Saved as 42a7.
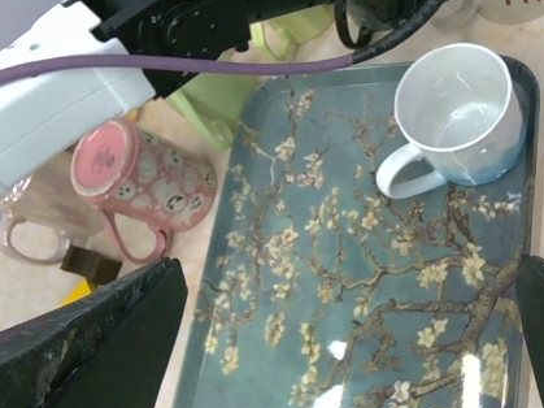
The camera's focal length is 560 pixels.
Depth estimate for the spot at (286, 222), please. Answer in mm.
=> From where the picture was taken, the spot at (286, 222) is about 546mm away.
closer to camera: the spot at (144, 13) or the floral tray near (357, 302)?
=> Of the spot at (144, 13) and the floral tray near (357, 302), the one in front from the camera's view is the spot at (144, 13).
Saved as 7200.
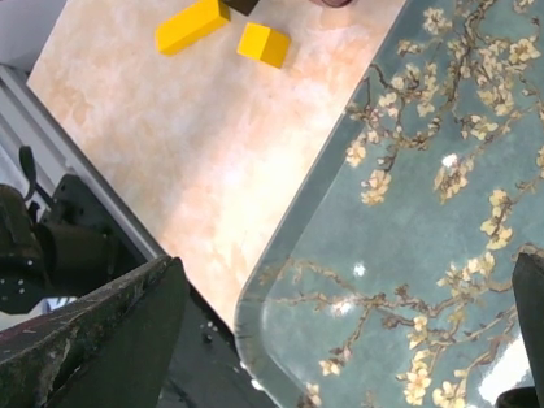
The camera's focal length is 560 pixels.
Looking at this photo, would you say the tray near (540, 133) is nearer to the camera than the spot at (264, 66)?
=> Yep.
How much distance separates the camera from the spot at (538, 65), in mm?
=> The depth of the spot at (538, 65) is 308mm.
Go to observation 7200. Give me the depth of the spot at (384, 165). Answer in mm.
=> The range from the camera to the spot at (384, 165) is 367mm.
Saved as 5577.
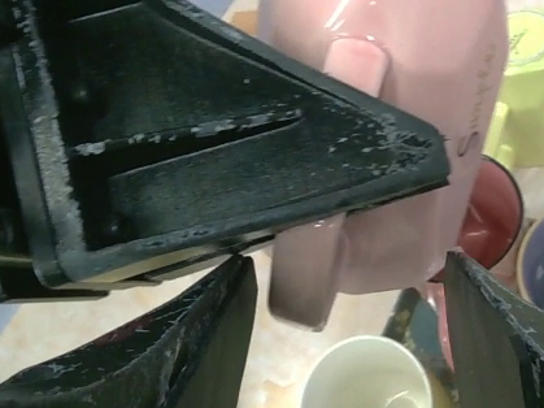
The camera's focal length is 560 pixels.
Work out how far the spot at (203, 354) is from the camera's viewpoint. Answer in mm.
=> Measured from the camera, the spot at (203, 354) is 101mm away.
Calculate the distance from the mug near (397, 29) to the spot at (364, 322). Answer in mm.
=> The mug near (397, 29) and the spot at (364, 322) sit about 344mm from each other.
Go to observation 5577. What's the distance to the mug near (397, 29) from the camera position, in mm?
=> The estimated depth of the mug near (397, 29) from the camera is 135mm.
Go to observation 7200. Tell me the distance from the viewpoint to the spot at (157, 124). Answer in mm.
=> The depth of the spot at (157, 124) is 521mm.
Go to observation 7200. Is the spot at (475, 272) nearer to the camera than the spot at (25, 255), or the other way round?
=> Of the two, the spot at (25, 255) and the spot at (475, 272), the one nearest the camera is the spot at (475, 272).
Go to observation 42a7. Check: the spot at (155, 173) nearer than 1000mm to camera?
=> Yep.
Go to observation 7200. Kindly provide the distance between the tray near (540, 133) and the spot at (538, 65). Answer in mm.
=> The estimated distance from the spot at (538, 65) to the tray near (540, 133) is 41mm.
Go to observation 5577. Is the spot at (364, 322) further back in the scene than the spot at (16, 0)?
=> Yep.
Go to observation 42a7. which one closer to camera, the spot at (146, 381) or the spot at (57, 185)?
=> Comparing how far the spot at (146, 381) and the spot at (57, 185) are from the camera, the nearer is the spot at (146, 381).
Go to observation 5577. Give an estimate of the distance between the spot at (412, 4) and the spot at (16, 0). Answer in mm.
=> In the real scene, the spot at (412, 4) and the spot at (16, 0) are separated by 85mm, point to point.
